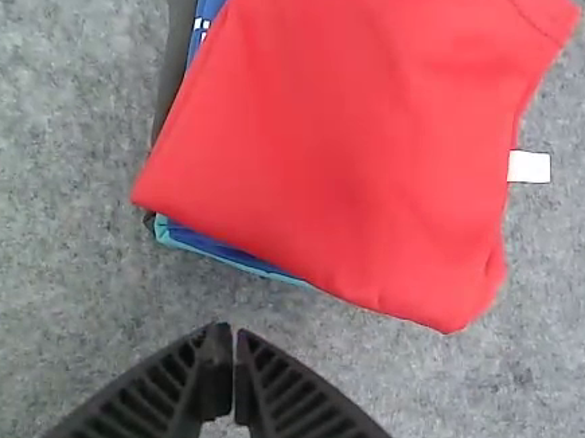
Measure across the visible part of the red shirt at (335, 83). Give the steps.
Real size: about 14.4 cm
Endpoints: (191, 39), (516, 139)
Apparent size = sqrt((516 - 191)^2 + (139 - 39)^2) = 340 px
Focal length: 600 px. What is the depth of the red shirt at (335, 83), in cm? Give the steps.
Distance = focal length * real size / apparent size = 600 * 14.4 / 340 = 25.4 cm
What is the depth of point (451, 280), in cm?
24.0
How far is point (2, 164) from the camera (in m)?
0.26
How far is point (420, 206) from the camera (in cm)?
24.3
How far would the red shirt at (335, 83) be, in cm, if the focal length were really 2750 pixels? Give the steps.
Distance = focal length * real size / apparent size = 2750 * 14.4 / 340 = 116.5 cm
